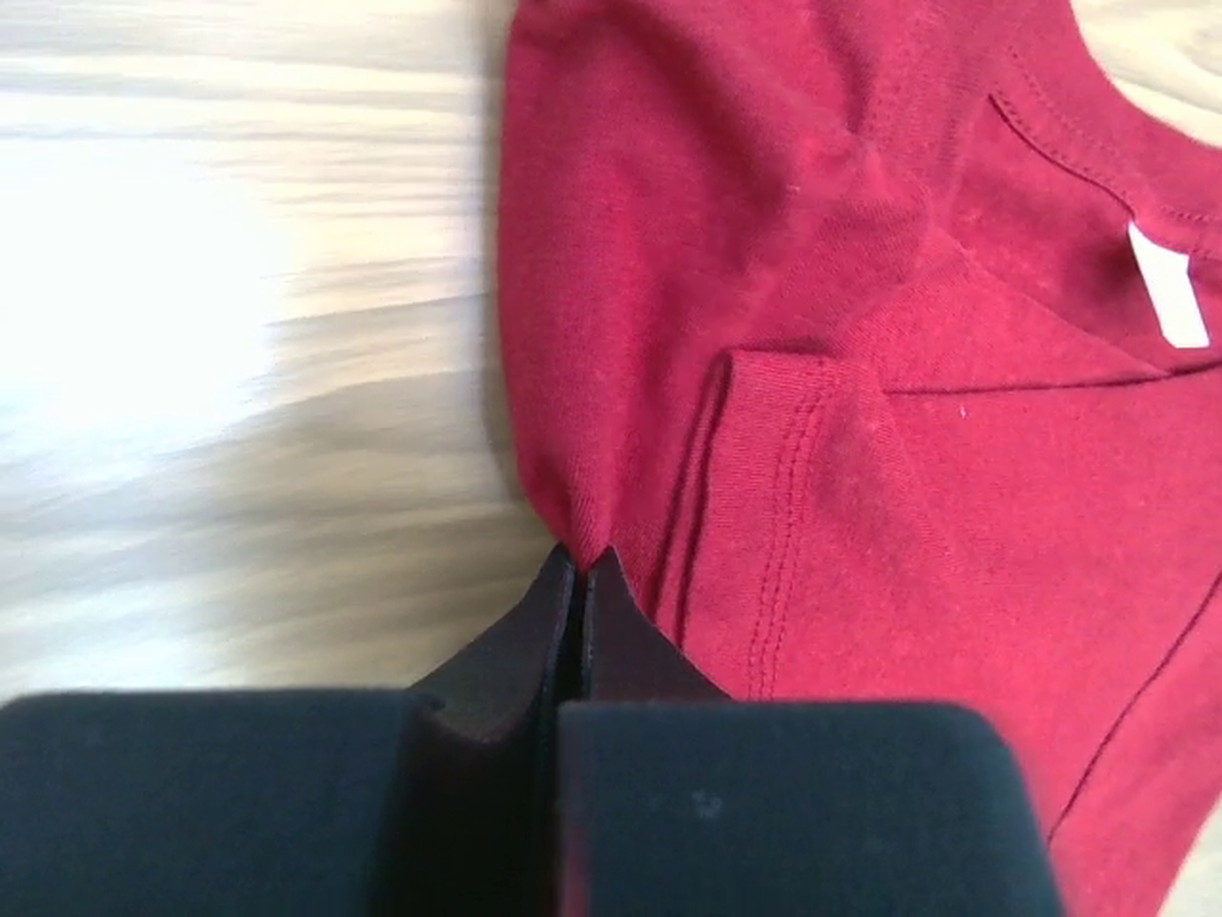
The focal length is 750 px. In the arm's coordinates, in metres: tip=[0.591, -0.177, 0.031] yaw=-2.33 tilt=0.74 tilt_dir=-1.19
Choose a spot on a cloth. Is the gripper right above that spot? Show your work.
Cloth: at (898, 478)
Where the gripper would land: (580, 558)
Gap right in the picture ≈ 0.074 m
Gap up in the picture ≈ 0.012 m
Picture right, in the arm's axes = (cos(yaw), sin(yaw)) = (cos(-2.33), sin(-2.33)) = (-0.688, -0.725)
Picture up, in the arm's axes = (-sin(yaw), cos(yaw)) = (0.725, -0.688)
Move = gap right × picture right + gap up × picture up = 0.074 × (-0.688, -0.725) + 0.012 × (0.725, -0.688) = (-0.042, -0.062) m
Target = tip + move = (0.591, -0.177) + (-0.042, -0.062) = (0.549, -0.239) m
Length of the move = √((-0.042)² + (-0.062)²) = 0.075 m
Lined up (within 0.02 m)? 0.075 ≥ 0.02, so no
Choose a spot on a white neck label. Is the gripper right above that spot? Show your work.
White neck label: at (1171, 287)
Where the gripper would land: (580, 558)
Gap right in the picture ≈ 0.151 m
Gap up in the picture ≈ 0.055 m
Picture right, in the arm's axes = (cos(yaw), sin(yaw)) = (cos(-2.33), sin(-2.33)) = (-0.688, -0.725)
Picture up, in the arm's axes = (-sin(yaw), cos(yaw)) = (0.725, -0.688)
Move = gap right × picture right + gap up × picture up = 0.151 × (-0.688, -0.725) + 0.055 × (0.725, -0.688) = (-0.064, -0.147) m
Target = tip + move = (0.591, -0.177) + (-0.064, -0.147) = (0.527, -0.324) m
Length of the move = √((-0.064)² + (-0.147)²) = 0.160 m
Lined up (within 0.02 m)? 0.160 ≥ 0.02, so no
